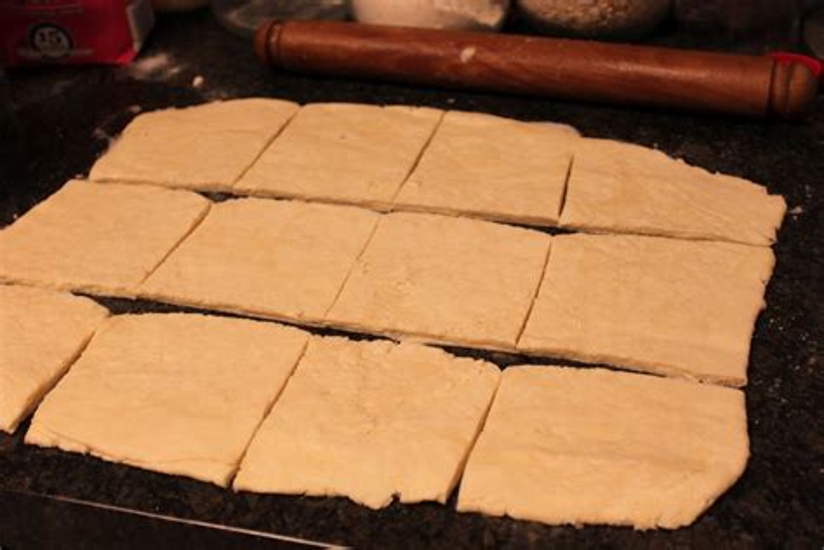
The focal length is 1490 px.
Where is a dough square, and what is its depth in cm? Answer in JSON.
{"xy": [604, 449], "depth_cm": 77.3}
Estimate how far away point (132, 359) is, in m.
0.835
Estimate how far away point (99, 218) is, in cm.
93.5
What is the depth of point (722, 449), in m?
0.772
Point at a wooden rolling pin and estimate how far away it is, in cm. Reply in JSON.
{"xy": [543, 68], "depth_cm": 101.6}
